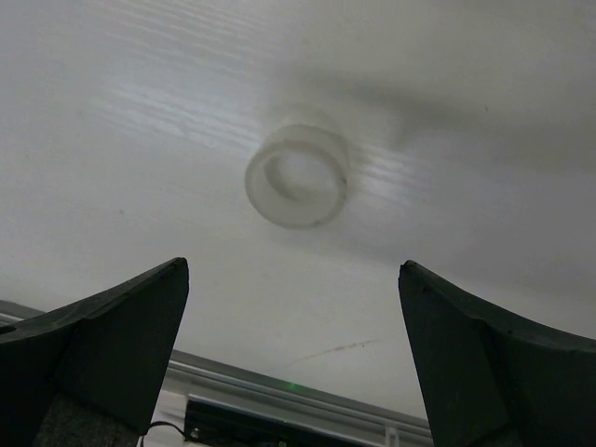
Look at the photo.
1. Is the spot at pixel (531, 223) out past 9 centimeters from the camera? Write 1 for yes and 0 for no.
1
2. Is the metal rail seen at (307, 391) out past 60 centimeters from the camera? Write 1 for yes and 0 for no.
0
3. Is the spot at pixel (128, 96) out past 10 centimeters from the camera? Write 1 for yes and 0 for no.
1
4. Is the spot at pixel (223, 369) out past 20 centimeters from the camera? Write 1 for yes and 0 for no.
1
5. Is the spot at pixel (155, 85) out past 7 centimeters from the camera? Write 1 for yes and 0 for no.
1
